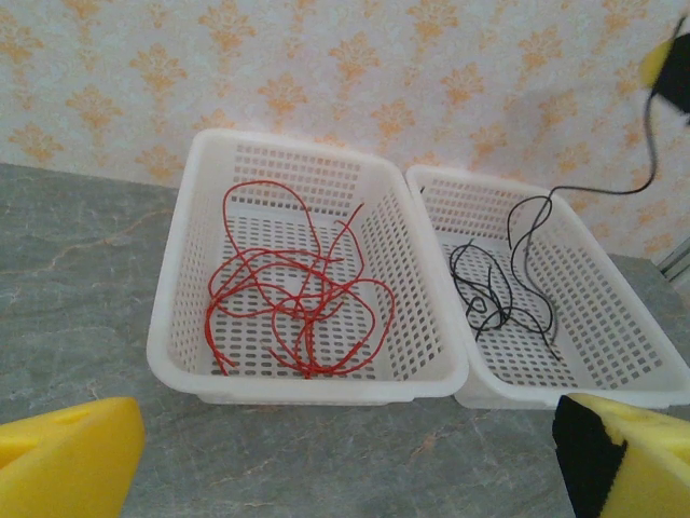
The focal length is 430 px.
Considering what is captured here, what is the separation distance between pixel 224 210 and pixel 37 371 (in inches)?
9.96

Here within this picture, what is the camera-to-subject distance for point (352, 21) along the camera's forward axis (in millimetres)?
458

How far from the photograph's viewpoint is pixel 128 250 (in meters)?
0.487

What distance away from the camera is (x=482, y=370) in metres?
0.369

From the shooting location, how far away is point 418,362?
0.409 m

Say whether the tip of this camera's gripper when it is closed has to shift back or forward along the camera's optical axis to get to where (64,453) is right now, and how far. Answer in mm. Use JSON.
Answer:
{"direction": "back", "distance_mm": 22}

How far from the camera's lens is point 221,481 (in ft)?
1.148

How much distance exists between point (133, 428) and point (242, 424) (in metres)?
0.319

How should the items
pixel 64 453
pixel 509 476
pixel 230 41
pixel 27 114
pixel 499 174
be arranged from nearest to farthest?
pixel 64 453
pixel 509 476
pixel 230 41
pixel 27 114
pixel 499 174

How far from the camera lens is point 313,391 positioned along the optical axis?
12.32 inches

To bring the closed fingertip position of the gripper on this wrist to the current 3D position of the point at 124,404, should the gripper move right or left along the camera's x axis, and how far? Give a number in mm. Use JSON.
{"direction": "left", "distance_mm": 47}

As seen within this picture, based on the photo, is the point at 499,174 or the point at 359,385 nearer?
the point at 359,385

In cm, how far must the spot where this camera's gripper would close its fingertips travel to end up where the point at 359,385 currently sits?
24.1

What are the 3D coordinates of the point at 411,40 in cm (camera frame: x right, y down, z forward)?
(8.1, -25.0, 48.0)

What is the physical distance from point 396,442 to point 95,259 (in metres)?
0.376

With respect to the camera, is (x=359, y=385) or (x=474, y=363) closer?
(x=359, y=385)

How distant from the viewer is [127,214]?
52.5 centimetres

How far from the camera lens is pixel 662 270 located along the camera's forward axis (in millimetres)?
805

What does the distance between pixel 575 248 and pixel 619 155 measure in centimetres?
16.9

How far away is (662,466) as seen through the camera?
6.3 centimetres

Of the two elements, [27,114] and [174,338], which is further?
[27,114]

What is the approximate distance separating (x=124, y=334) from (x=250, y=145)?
0.266m

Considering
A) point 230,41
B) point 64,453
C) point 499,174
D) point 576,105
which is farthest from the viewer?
point 499,174

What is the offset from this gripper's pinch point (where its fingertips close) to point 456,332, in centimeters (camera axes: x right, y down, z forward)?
(10.6, 3.2, 29.6)

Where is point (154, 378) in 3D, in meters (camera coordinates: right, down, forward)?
(-0.173, 0.110, 0.394)

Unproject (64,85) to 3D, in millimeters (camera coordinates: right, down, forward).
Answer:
(-311, -196, 474)

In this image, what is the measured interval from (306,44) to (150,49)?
170 millimetres
